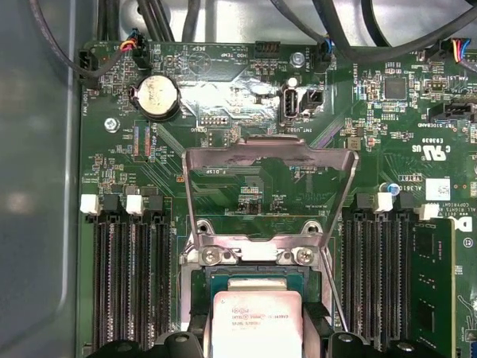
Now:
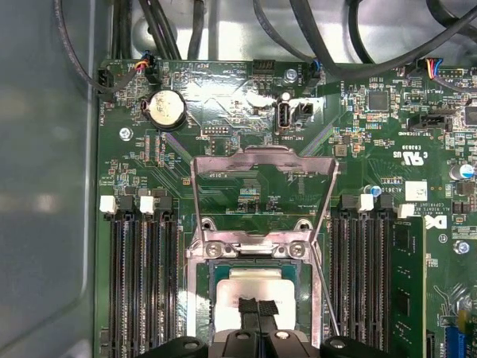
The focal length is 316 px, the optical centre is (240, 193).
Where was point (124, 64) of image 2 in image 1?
[110, 46]
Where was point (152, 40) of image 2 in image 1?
[142, 21]
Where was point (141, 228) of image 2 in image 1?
[129, 231]
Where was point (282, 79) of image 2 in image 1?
[288, 64]
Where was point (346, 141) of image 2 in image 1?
[359, 133]
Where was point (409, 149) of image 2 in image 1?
[429, 142]
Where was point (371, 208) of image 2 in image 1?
[390, 208]
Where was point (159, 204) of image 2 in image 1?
[149, 204]
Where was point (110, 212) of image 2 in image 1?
[93, 213]
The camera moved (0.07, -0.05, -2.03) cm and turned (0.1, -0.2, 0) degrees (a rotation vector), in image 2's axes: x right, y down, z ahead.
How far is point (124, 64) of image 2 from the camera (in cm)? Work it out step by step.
Same point in image 1: (110, 46)
Lens distortion: small
With the camera's turn undone = (110, 46) rotated by (-0.1, 0.2, 0) degrees = (111, 47)
Disparity in y = 47 - 64 = -17 px
Pixels from centre = 47 - 193 = -146 px
Depth = (focal length * move down - pixels from centre * move ahead) / disparity = (316 * (-0.05) - (-146) * (-2.03)) / (-17) = (-15.8 - 296.38) / (-17) = -312.18 / (-17) = 18.4 cm
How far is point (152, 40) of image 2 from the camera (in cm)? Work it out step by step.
Same point in image 1: (142, 21)
Lens distortion: small
With the camera's turn undone = (142, 21) rotated by (-0.1, 0.2, 0) degrees = (143, 22)
Disparity in y = 22 - 40 = -18 px
Pixels from centre = 22 - 193 = -171 px
Depth = (focal length * move down - pixels from centre * move ahead) / disparity = (316 * (-0.05) - (-171) * (-2.03)) / (-18) = (-15.8 - 347.13) / (-18) = -362.93 / (-18) = 20.2 cm
